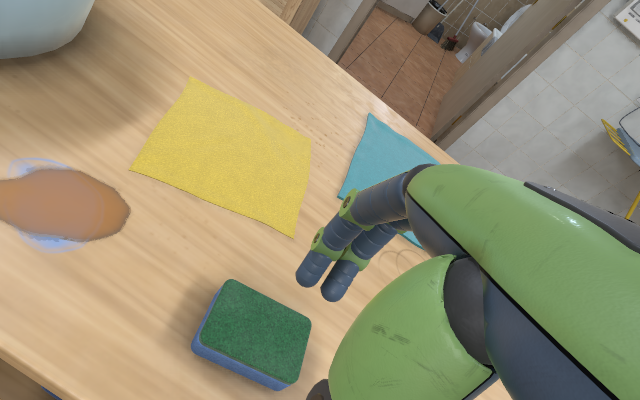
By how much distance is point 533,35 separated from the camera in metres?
2.336

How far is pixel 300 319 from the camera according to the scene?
1.205 ft

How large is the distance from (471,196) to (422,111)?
322.1cm

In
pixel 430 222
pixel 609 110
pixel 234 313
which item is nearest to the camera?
pixel 430 222

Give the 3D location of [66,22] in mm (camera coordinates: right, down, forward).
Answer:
(-271, -190, 407)

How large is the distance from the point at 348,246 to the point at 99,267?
242mm

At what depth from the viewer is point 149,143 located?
434 millimetres

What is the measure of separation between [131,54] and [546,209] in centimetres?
55.6

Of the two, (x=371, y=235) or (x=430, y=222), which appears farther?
(x=371, y=235)

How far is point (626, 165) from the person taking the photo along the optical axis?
7.840 feet

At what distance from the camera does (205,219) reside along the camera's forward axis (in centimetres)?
41.6

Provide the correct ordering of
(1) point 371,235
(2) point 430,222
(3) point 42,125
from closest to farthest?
1. (2) point 430,222
2. (1) point 371,235
3. (3) point 42,125

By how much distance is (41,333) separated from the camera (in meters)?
0.284

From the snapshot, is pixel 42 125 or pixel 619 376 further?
pixel 42 125

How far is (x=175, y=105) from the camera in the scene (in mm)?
490

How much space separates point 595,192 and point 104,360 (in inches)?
119.15

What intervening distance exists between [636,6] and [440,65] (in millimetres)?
2268

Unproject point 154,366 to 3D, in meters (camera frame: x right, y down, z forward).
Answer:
(-0.135, 0.135, 0.310)

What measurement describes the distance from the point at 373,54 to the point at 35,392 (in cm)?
320.4

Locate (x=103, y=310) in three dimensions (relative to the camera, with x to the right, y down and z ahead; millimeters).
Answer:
(-179, 91, 314)

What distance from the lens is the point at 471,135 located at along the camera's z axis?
8.626 ft

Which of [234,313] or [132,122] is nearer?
[234,313]

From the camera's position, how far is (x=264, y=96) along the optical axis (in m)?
0.605
